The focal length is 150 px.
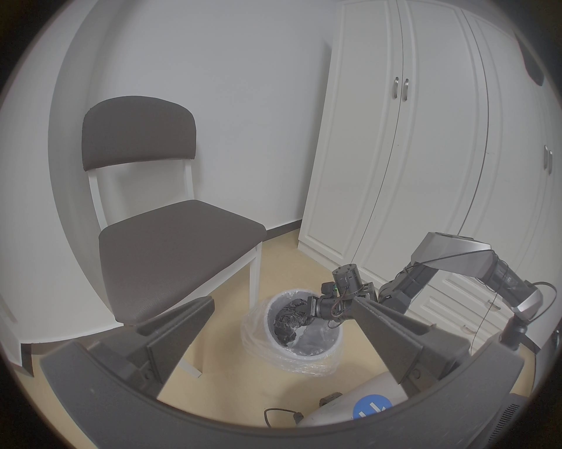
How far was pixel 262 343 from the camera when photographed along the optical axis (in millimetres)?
322

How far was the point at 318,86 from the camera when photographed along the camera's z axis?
837 millimetres

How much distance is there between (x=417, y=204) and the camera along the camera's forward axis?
0.506 meters

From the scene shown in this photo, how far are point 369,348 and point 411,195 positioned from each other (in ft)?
2.251

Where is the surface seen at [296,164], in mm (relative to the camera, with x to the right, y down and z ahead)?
(109, -442, 1047)

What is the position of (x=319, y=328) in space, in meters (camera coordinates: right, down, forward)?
(0.121, 0.328, 0.419)

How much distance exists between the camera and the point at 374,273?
71.8cm

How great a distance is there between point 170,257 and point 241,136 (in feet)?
2.200

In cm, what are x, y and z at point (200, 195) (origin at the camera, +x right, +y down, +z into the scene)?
(-39.4, -14.7, 67.7)

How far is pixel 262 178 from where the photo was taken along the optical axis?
89.9 centimetres

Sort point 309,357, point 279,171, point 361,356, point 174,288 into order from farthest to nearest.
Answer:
point 279,171, point 361,356, point 309,357, point 174,288

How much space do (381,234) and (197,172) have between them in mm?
913

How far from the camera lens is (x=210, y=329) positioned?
0.504 metres

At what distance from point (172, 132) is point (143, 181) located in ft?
0.806

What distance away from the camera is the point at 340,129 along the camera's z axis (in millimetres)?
671

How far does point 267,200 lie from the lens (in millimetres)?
1015

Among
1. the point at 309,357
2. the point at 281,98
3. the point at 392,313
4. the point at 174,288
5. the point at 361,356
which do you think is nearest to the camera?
the point at 392,313

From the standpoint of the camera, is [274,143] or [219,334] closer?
[219,334]

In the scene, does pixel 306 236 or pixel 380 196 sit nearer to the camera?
pixel 380 196

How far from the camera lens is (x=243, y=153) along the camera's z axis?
2.428ft

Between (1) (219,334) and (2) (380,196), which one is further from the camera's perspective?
(2) (380,196)

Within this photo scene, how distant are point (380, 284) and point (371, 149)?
2.249ft

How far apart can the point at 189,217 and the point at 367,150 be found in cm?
77.5
